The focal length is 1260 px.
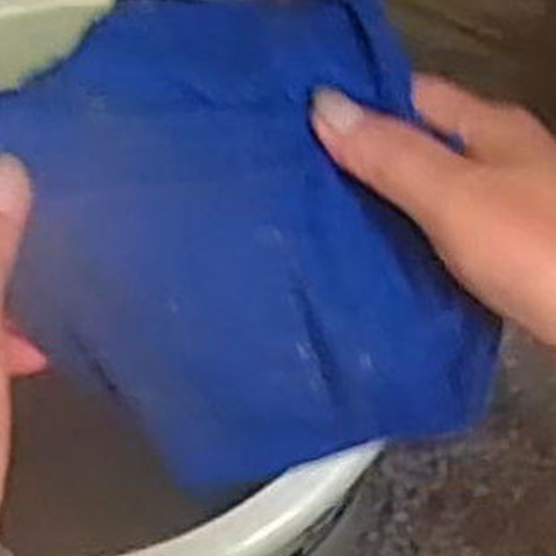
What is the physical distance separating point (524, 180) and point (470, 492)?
53.3 centimetres

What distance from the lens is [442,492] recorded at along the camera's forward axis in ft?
2.804

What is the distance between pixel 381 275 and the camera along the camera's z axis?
37.7 centimetres

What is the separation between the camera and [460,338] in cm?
38.5

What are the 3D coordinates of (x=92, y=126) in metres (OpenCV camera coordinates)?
(-0.051, -0.042, 0.361)

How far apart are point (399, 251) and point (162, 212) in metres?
0.071

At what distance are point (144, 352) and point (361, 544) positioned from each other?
50.2 centimetres

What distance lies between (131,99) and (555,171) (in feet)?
0.397

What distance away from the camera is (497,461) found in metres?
0.859

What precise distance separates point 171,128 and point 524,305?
112 mm

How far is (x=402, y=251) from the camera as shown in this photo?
380mm

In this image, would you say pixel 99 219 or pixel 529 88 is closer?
pixel 99 219

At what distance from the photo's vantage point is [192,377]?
37.6cm

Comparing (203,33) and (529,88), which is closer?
(203,33)

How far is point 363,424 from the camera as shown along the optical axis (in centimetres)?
38.8

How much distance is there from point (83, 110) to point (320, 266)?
7.9cm

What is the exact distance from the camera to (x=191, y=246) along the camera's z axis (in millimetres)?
370

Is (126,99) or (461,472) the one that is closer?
(126,99)

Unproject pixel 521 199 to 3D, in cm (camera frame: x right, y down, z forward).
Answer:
(6.8, -2.2, 34.8)

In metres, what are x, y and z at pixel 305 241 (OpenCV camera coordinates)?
(0.008, -0.011, 0.374)

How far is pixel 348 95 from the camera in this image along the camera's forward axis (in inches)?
15.08
